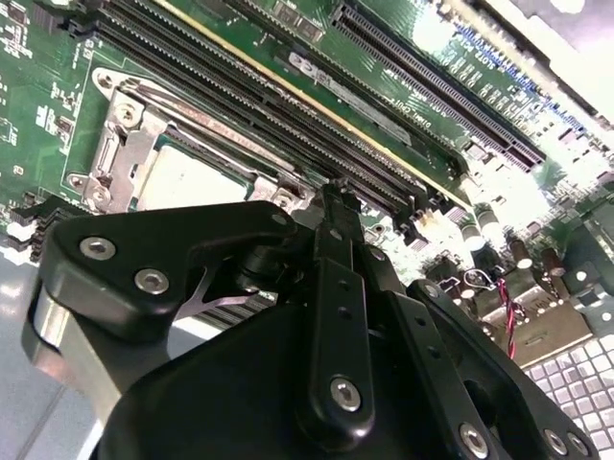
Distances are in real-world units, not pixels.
[INFO] spatial distance pixel (14, 387) to pixel (389, 318): 17 centimeters
[INFO] spatial distance pixel (419, 160) to pixel (364, 43): 4 centimeters
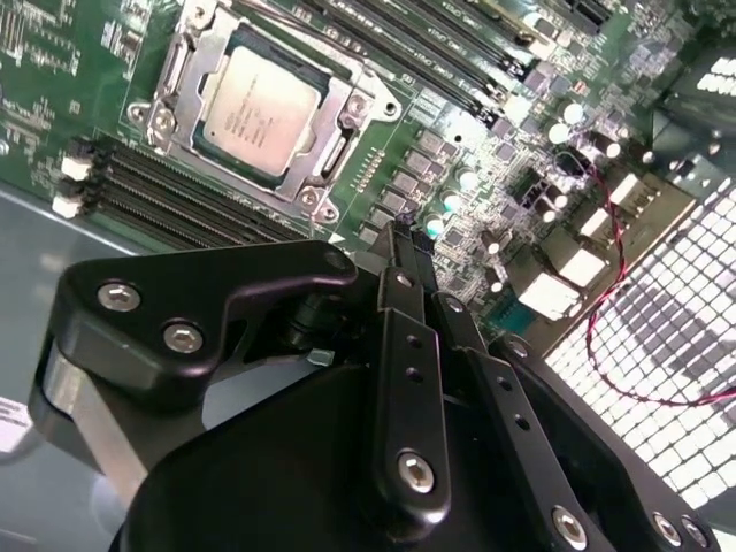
[INFO] spatial distance pixel (296, 357) to pixel (201, 68): 13 centimeters
[INFO] spatial distance pixel (25, 499) to pixel (301, 443): 11 centimeters
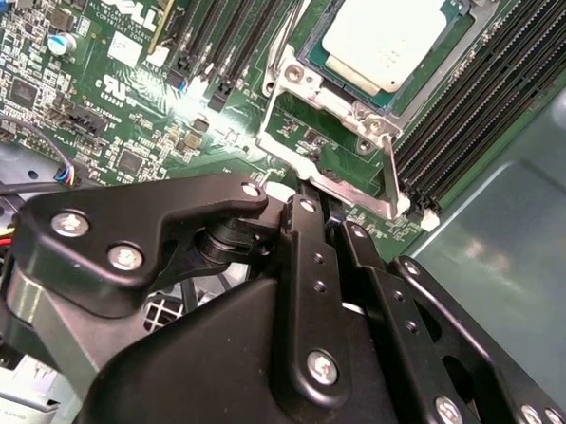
[INFO] spatial distance pixel (525, 7) to pixel (563, 148): 6 centimeters
[INFO] spatial distance pixel (557, 46) to pixel (280, 134): 13 centimeters
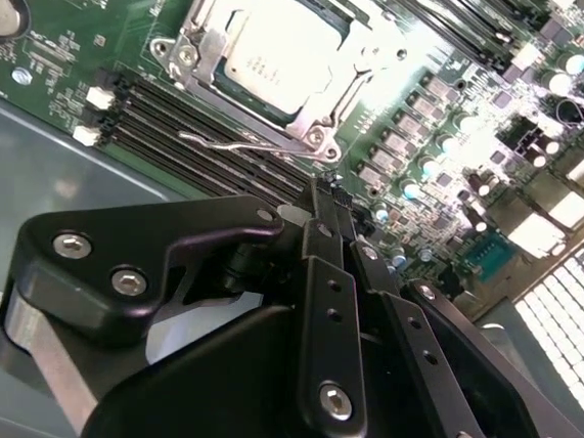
[INFO] spatial distance pixel (143, 52) to pixel (485, 300): 22 centimeters
[INFO] spatial distance pixel (350, 343) to pixel (538, 273): 17 centimeters
